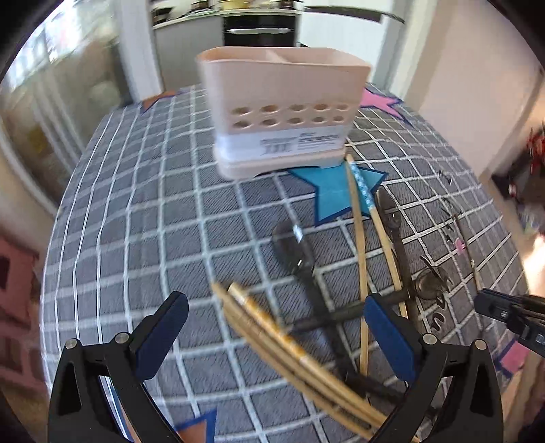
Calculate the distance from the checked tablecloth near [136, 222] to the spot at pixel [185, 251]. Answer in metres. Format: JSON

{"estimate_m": 0.118}

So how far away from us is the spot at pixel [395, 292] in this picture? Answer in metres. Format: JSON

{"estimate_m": 0.263}

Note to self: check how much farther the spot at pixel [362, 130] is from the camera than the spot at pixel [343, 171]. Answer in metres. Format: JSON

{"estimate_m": 0.094}

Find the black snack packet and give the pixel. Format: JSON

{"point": null}

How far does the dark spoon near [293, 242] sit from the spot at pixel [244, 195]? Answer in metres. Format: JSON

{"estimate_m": 0.114}

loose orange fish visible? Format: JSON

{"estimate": false}

